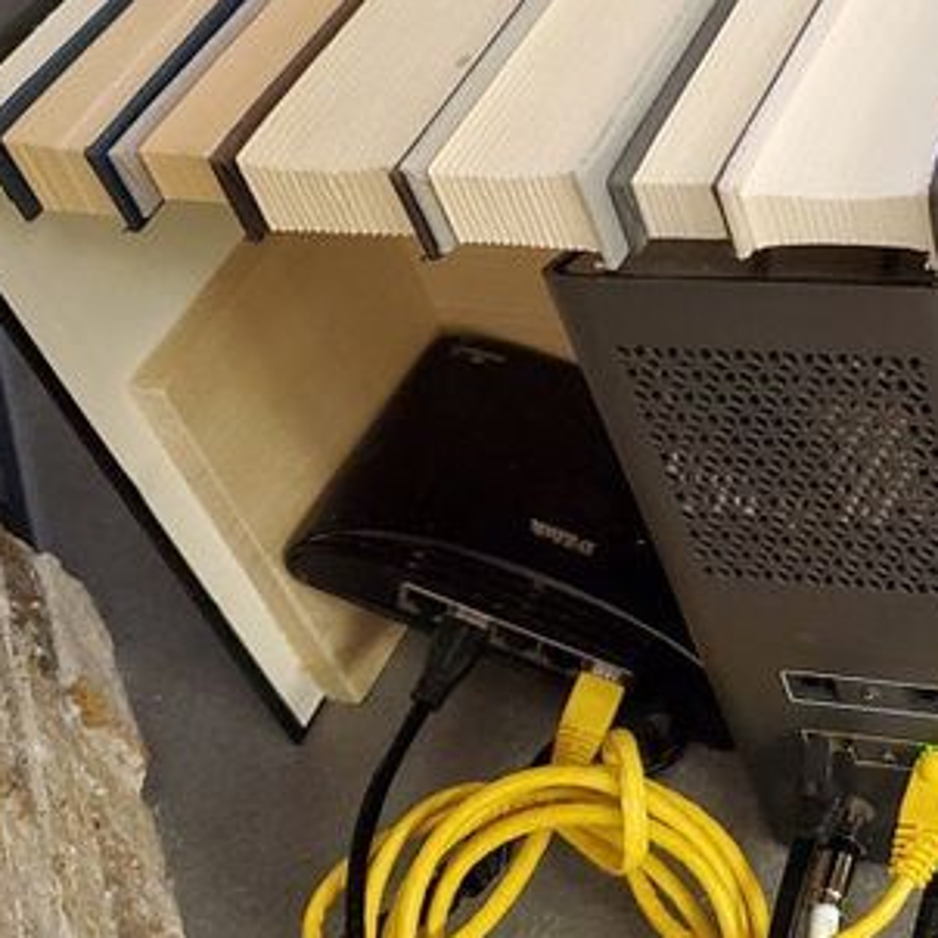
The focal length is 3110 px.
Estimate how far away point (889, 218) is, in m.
0.675
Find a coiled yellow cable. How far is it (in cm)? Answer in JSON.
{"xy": [669, 899], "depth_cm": 85.6}
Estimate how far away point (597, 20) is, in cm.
74.2
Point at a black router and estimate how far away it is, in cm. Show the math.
Location: (507, 526)
Edges: (374, 423), (725, 734)
Size in the image = sqrt((725 - 374)^2 + (734 - 423)^2) = 469 px
Actual size ≈ 13.6 cm
Depth = focal length * actual size / size in the image = 3110 * 13.6 / 469 = 90.2 cm
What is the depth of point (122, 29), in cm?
79.0
